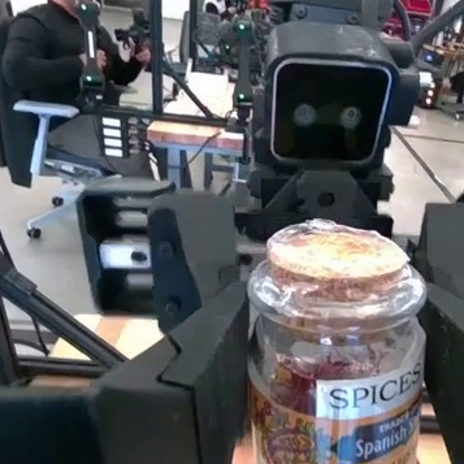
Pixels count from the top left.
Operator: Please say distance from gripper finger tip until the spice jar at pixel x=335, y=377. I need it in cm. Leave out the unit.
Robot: 3.0
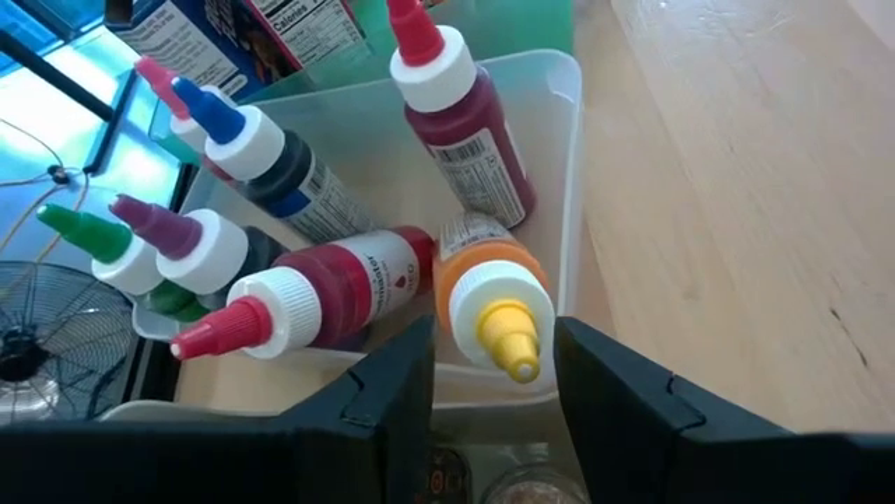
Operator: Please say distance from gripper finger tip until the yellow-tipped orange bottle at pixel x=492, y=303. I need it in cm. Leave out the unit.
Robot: 0.8
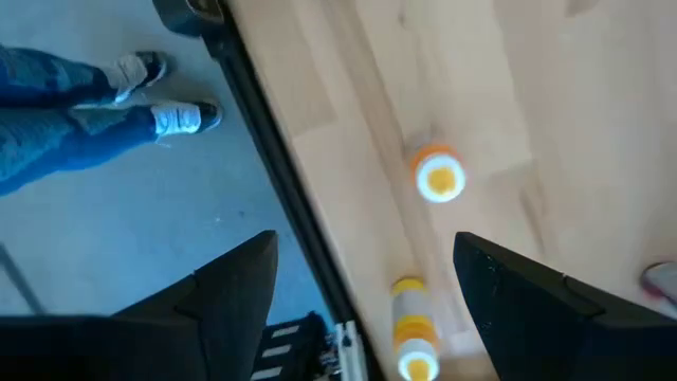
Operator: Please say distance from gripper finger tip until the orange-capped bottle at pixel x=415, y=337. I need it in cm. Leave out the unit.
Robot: 17.0
